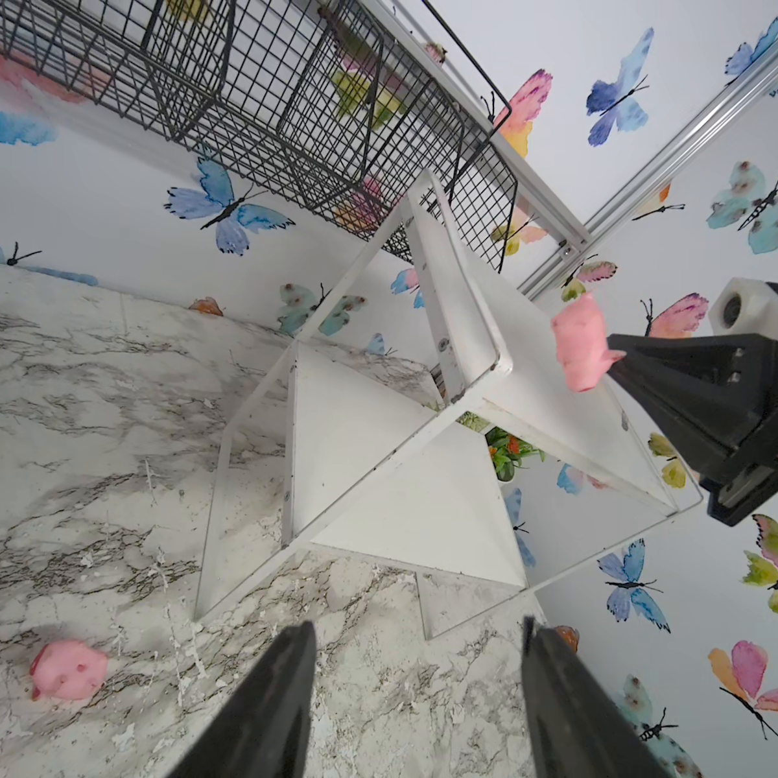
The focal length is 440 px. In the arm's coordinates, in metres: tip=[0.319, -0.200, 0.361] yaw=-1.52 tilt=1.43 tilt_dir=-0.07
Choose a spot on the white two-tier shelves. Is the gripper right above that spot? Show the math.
White two-tier shelves: at (360, 430)
Going straight down, the gripper lands: below the picture
Offset right in the picture ~ 0.080 m
Offset up in the picture ~ 0.273 m
Picture right, in the arm's axes = (cos(yaw), sin(yaw)) = (cos(-1.52), sin(-1.52)) = (0.051, -0.999)
Picture up, in the arm's axes = (-sin(yaw), cos(yaw)) = (0.999, 0.051)
Move = offset right * picture right + offset up * picture up = 0.080 * (0.051, -0.999) + 0.273 * (0.999, 0.051) = (0.277, -0.066) m
Goal = tip + move = (0.319, -0.200) + (0.277, -0.066) = (0.596, -0.266) m
Distance to move = sqrt(0.277**2 + (-0.066)**2) = 0.285 m
Lined up (within 0.02 m)? 0.285 >= 0.02, so no
